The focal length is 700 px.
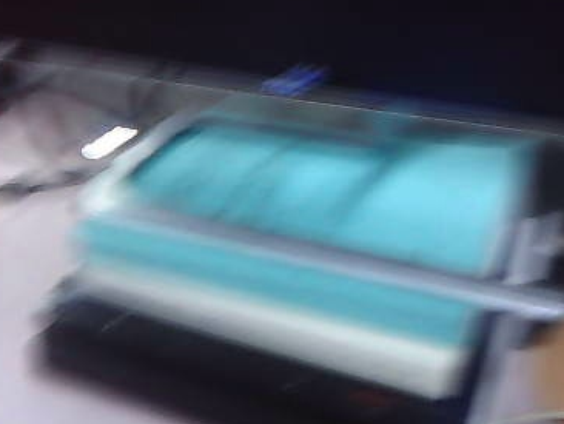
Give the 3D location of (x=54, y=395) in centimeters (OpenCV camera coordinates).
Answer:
(-14.7, 11.9, 46.9)

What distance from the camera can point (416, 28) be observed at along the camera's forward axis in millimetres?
357

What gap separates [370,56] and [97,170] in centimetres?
38.6

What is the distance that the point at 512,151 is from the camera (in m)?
0.489

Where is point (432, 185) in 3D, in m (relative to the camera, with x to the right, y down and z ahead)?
(0.100, -0.017, 0.460)

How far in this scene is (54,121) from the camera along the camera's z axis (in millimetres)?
770

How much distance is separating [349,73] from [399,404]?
7.30 inches

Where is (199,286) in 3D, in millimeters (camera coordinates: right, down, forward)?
(-50, 45, 435)

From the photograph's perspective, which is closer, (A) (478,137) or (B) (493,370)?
(B) (493,370)

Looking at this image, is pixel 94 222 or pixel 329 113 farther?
pixel 329 113

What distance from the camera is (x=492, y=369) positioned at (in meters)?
0.391

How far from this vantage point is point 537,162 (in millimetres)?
516

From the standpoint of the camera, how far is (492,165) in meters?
0.475

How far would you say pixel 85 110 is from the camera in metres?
0.725

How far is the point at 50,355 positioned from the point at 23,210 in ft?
0.686

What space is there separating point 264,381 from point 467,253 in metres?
0.140

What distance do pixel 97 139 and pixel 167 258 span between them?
32.2cm

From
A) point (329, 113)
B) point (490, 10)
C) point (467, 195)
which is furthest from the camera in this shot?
point (329, 113)

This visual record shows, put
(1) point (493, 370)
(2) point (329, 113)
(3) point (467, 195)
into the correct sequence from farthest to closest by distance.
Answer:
1. (2) point (329, 113)
2. (3) point (467, 195)
3. (1) point (493, 370)

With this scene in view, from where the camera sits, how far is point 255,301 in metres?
0.422

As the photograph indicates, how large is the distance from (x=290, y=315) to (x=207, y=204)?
0.096 metres

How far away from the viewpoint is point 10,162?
70.9cm
